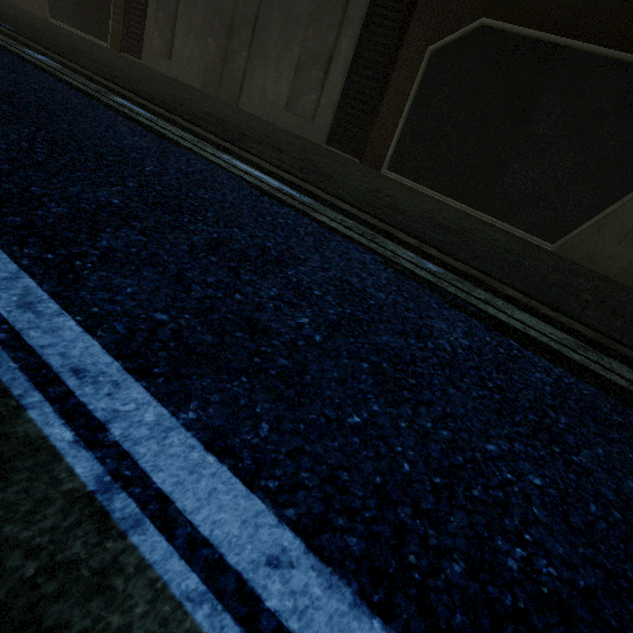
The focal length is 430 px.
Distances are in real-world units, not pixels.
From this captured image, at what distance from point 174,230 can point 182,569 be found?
216cm

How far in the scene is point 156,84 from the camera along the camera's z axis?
986 centimetres

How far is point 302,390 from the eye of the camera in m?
1.66

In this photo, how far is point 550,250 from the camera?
8138 millimetres

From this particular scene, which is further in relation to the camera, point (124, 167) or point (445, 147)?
point (445, 147)

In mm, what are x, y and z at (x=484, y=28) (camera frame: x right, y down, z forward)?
(3224, -5484, 8320)

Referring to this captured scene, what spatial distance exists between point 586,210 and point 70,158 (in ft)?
26.7

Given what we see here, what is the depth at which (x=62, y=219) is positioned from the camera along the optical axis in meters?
2.32

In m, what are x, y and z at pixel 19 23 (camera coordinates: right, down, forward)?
(-7.38, -7.28, 11.43)

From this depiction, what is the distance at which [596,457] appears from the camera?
6.34ft

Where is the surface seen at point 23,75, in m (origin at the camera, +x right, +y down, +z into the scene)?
(-3.58, -2.94, 5.59)

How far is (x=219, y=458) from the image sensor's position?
1242 mm

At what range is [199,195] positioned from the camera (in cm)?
356

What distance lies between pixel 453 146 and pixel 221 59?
23.7 ft

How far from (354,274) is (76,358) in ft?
6.70

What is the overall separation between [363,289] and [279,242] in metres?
0.75

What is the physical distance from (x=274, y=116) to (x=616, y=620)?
40.1ft

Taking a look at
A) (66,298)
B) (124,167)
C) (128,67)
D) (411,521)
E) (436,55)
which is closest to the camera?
(411,521)

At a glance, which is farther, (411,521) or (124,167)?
(124,167)

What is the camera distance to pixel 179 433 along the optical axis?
128 cm

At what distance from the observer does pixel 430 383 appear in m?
2.04

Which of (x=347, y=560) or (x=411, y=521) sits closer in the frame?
(x=347, y=560)

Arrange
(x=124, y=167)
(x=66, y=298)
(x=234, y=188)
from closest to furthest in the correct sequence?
(x=66, y=298)
(x=124, y=167)
(x=234, y=188)
